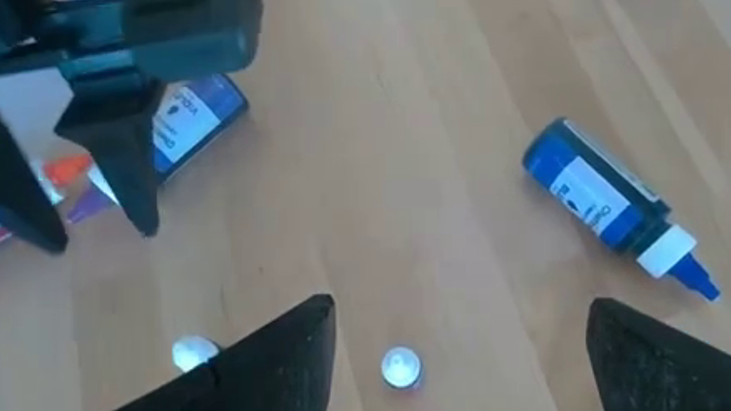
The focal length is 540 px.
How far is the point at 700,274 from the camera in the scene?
251 millimetres

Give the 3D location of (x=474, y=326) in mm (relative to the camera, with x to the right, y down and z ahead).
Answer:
(58, 64, 280)

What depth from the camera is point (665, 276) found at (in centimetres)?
27.5

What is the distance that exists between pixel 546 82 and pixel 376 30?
0.118 metres

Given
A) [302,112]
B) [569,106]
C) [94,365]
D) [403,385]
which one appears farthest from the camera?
[302,112]

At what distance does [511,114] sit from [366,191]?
10.1 cm

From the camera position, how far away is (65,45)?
18.6 cm

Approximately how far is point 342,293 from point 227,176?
105 millimetres

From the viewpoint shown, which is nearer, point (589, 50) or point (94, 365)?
point (94, 365)

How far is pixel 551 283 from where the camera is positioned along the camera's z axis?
0.283 metres

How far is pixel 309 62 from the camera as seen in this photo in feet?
1.209

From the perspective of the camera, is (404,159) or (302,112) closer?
(404,159)

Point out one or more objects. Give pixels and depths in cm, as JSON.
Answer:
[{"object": "blue bottle", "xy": [611, 206], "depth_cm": 26.4}]

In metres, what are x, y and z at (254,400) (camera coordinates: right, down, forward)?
(-0.014, 0.025, 0.070)

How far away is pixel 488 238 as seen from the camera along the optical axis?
11.77 inches

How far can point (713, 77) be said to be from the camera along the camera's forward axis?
0.321 m

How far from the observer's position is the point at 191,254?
0.321 meters
